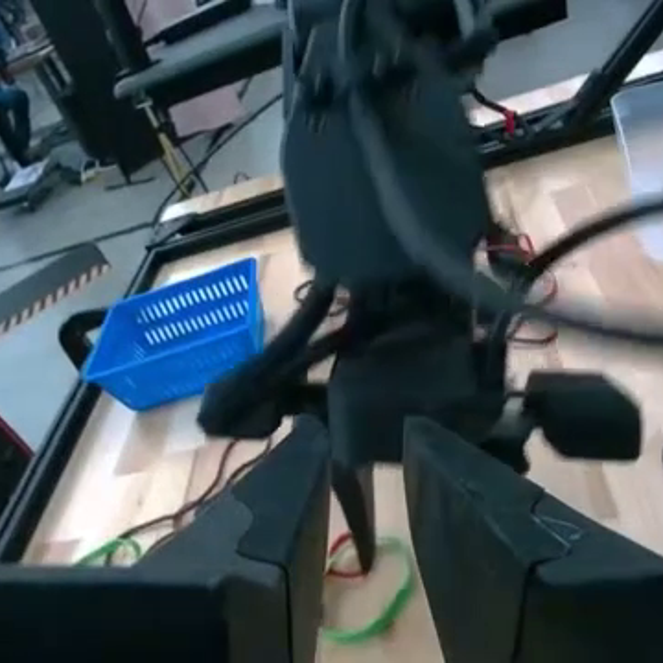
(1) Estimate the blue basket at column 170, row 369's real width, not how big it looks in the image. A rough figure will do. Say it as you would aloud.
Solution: sixteen centimetres
